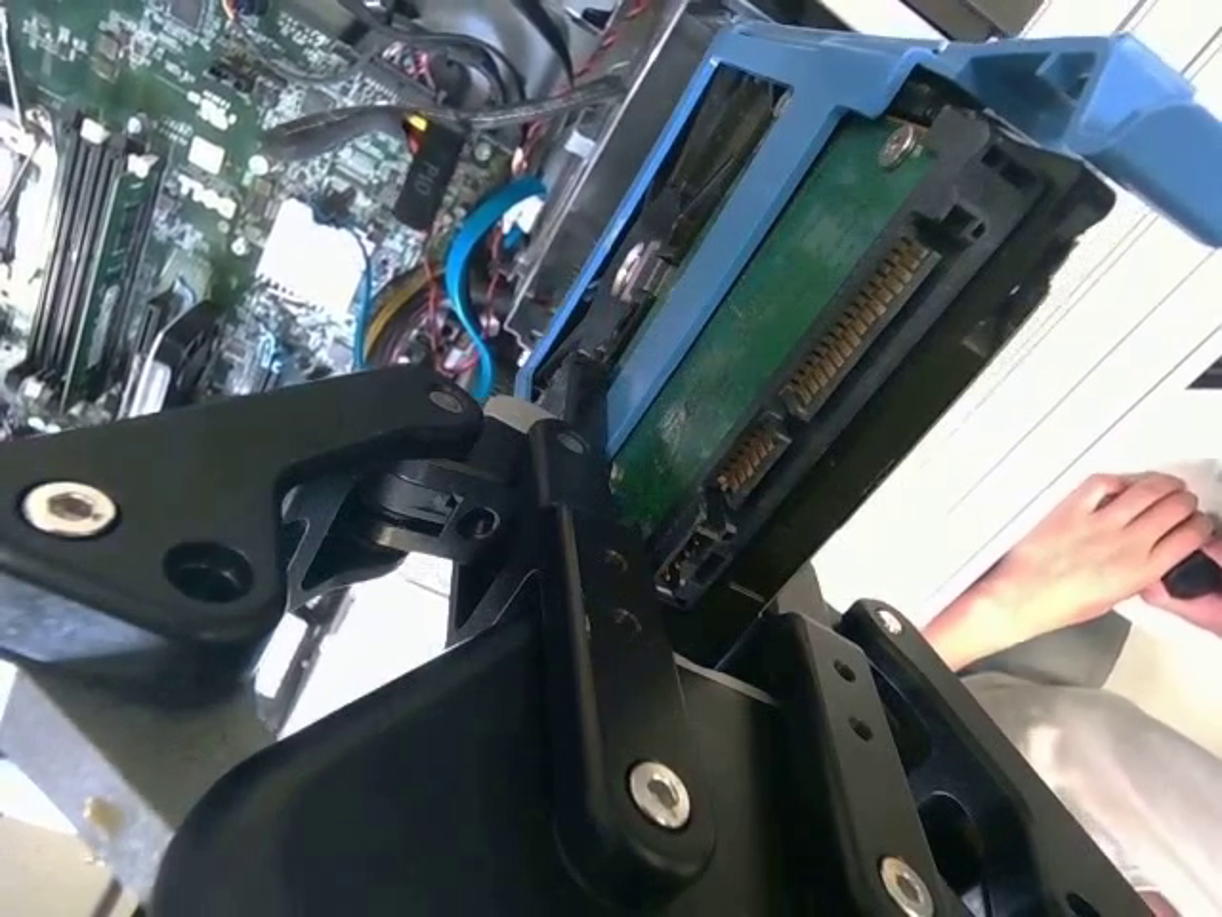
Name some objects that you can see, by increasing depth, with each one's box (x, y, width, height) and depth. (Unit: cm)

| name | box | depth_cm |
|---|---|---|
| blue cable | [445, 176, 101, 225] | 26.4 |
| green motherboard | [0, 0, 508, 394] | 32.9 |

